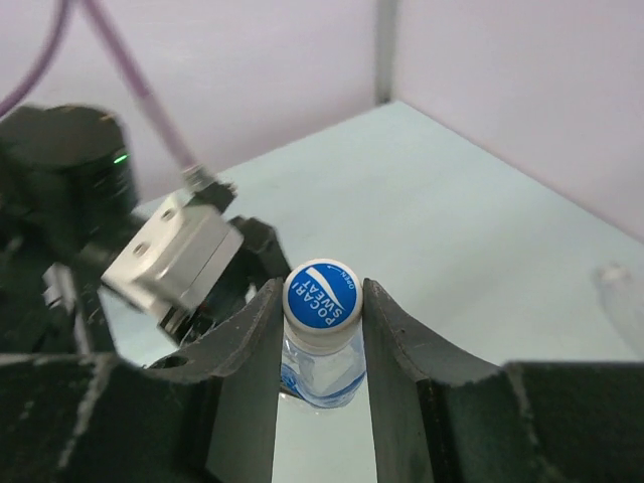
Operator: What is the direct line distance between point (278, 363) and point (615, 104)? Use centimetres. Leave out the unit.
Robot: 62.3
Operator: How much farther from the camera is point (615, 104) than point (345, 346)? Use centimetres. Leave out the unit.
Robot: 38.1
Operator: What depth would a depth sensor at the camera report for point (194, 154)? Use centimetres. Leave out the unit.
Robot: 76.6
Operator: Estimate the distance between the camera and point (278, 363). Use centimetres. Leave out the unit.
Robot: 12.2
Operator: What's the 3D distance point (300, 223) to point (391, 224)? Use centimetres. Leave out the unit.
Robot: 14.7
Operator: What distance separates point (391, 389) from the camera? Use centimetres. Leave out the unit.
Robot: 8.2
Operator: What's the z-distance of point (300, 223) from the camera? Use centimetres. Leave out the unit.
Robot: 64.0
